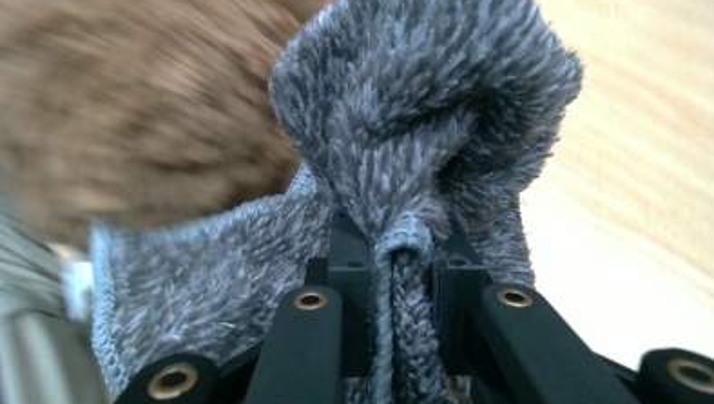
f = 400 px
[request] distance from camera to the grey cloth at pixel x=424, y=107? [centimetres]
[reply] Roughly 8.5 cm.
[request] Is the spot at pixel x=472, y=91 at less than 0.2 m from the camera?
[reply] Yes.
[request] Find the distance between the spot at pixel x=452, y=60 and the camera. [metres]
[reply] Roughly 0.080 m.
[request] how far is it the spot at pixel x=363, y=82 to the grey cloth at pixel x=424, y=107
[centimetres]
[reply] Roughly 1.4 cm.
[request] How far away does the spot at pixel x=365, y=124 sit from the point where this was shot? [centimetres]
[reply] Roughly 8.5 cm.
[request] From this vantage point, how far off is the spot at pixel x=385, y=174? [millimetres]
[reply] Roughly 86 mm.
